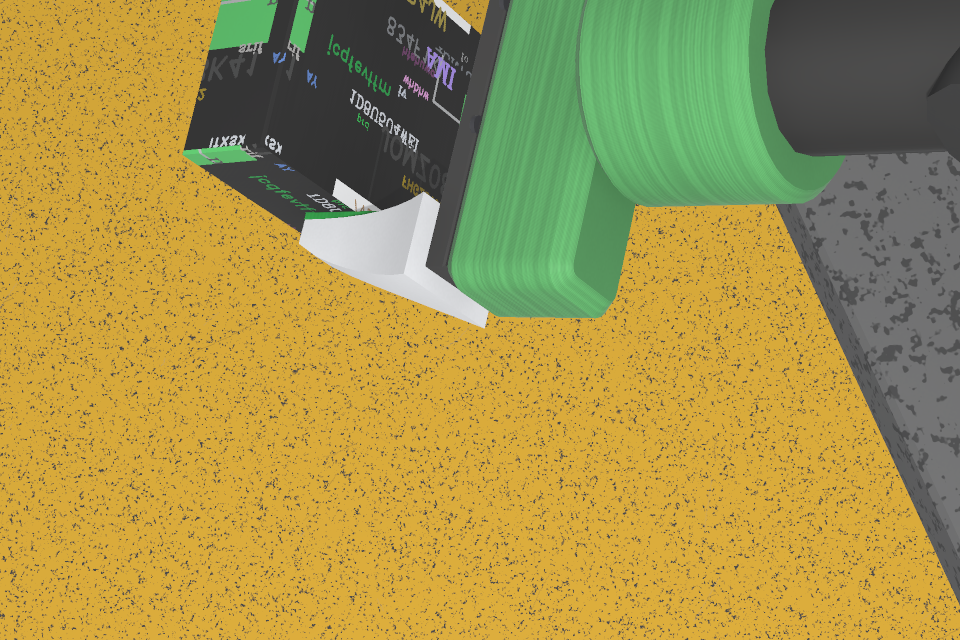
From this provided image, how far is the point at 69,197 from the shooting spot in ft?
4.409

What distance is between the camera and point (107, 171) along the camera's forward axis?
134.8 cm

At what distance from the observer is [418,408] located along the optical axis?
130.6 cm

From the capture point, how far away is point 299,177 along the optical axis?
513 mm

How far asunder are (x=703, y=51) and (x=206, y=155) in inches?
5.26

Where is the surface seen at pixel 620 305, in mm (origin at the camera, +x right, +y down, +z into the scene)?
(91, -9, 1320)

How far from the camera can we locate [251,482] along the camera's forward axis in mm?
1297

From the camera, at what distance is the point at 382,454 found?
1.300 m

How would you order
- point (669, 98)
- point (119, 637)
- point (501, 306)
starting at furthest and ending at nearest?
1. point (119, 637)
2. point (501, 306)
3. point (669, 98)

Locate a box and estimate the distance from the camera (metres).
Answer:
(332, 102), 0.521 metres

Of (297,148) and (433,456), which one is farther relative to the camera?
(433,456)

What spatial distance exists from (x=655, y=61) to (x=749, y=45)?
22 mm

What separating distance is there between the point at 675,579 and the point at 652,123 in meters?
0.847

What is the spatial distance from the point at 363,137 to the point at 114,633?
2.648 ft

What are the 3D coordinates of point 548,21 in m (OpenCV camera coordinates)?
(0.017, -0.073, 0.498)

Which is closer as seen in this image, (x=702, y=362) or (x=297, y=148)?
(x=297, y=148)

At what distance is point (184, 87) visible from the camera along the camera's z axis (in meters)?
1.361

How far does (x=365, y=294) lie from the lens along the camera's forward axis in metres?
1.325
